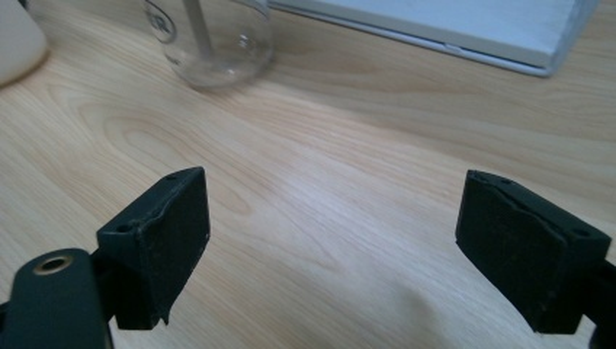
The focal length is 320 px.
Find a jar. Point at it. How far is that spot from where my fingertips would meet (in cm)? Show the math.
Where the fingertips would meet: pixel (332, 192), depth ≈ 11.2 cm
Jar: pixel (218, 37), depth ≈ 18.0 cm
Ahead = object depth - fingertip depth = 18.0 - 11.2 = 6.8 cm
Right of the fingertips ≈ -6.0 cm
Down from the fingertips ≈ -8.5 cm
Straight-line distance = sqrt(ahead^2 + right^2 + down^2) = sqrt(6.8^2 + (-6.0)^2 + (-8.5)^2) = 12.4 cm
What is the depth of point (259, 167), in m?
0.165
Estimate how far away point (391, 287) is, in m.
0.122
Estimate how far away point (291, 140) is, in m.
0.175
